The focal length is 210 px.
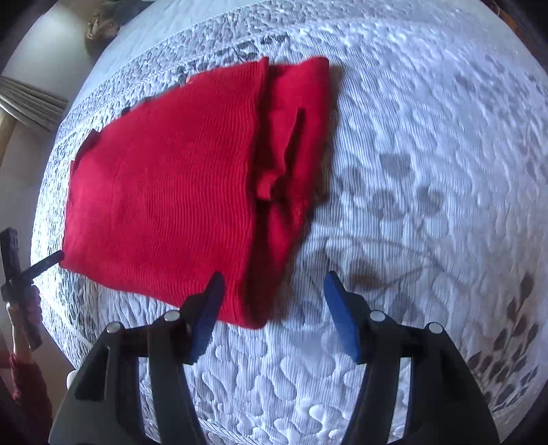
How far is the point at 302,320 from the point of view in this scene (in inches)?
5.28

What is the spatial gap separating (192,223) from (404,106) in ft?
0.66

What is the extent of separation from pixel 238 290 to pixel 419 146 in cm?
17.0

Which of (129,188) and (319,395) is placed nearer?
(319,395)

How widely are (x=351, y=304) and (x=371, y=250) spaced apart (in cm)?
5.6

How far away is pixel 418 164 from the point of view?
123 mm

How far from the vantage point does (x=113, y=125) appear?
0.834 feet

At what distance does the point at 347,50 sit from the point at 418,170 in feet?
0.52

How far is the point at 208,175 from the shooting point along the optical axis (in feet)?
0.52

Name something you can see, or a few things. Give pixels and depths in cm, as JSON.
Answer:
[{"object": "quilt", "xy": [427, 119], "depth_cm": 12.3}, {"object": "knit", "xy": [164, 191], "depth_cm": 17.1}]

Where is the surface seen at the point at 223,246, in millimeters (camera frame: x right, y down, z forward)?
(-38, 16, 150)

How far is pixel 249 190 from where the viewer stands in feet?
0.49

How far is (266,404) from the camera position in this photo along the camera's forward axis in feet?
0.41

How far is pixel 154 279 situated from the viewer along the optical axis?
159 mm

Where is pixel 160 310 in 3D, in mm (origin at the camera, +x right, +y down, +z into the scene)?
(-113, 84, 172)

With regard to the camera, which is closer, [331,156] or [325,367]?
[325,367]

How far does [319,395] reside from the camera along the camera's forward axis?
0.11m

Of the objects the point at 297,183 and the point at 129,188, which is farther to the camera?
the point at 129,188
